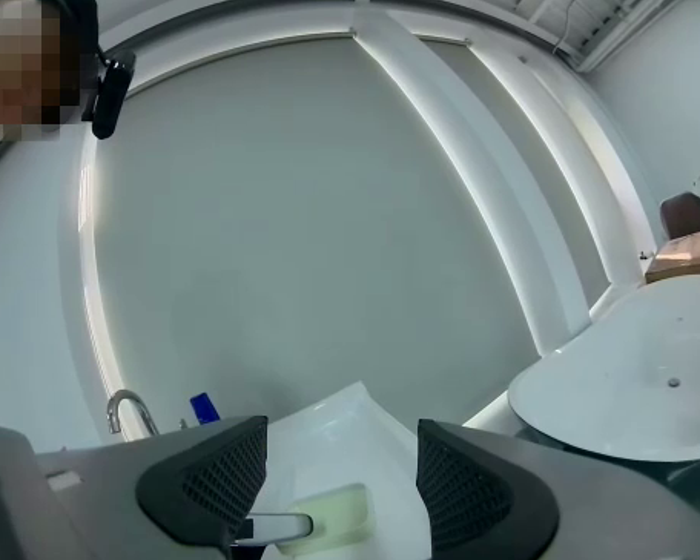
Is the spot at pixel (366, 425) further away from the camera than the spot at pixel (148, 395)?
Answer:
no
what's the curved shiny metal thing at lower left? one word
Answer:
Faucet
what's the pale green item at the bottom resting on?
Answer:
a white glossy surface
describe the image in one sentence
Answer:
A fisheye view from a gripper with two dark textured pads, looking over white basins towards large grey window shades with bright light coming in around their edges.
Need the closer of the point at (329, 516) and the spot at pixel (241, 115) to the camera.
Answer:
the point at (329, 516)
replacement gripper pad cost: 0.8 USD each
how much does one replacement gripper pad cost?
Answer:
One replacement gripper pad costs 0.8 USD.
